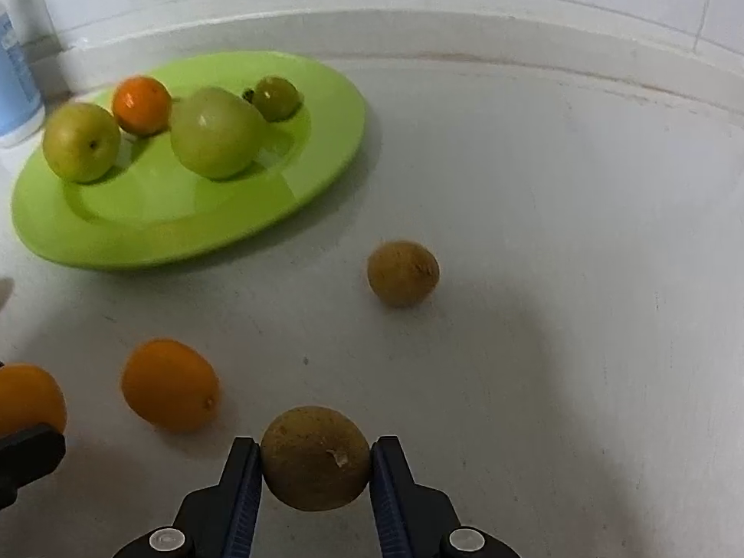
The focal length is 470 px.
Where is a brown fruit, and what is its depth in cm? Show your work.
Pixel: (314, 454)
Opposite edges: (262, 458), (370, 458)
Apparent span = 370 - 262 = 108 px
True span ≈ 2.7 cm
Distance from the camera = focal length × true span / apparent span = 470 × 2.7 / 108 = 11.8 cm
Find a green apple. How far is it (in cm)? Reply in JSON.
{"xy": [80, 143], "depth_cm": 23.1}
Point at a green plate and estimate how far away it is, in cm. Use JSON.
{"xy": [152, 212], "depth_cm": 23.6}
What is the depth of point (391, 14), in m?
0.305
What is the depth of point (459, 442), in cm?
15.9
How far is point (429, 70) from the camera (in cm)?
31.9
